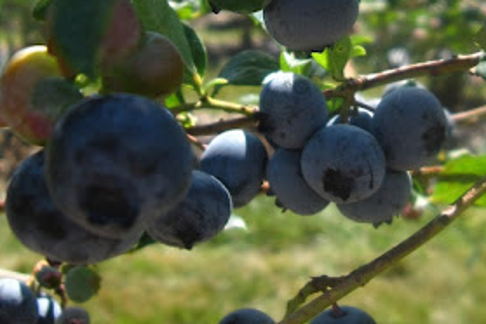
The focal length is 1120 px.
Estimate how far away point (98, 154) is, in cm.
12.4
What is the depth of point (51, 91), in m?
0.14
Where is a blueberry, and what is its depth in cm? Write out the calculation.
Pixel: (117, 164)
Endpoints: (51, 195), (183, 133)
Apparent size = sqrt((183 - 51)^2 + (195 - 133)^2) = 146 px
Real size: about 1.6 cm
Distance from the camera = focal length * real size / apparent size = 1120 * 1.6 / 146 = 12.3 cm
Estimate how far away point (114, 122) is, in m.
0.12
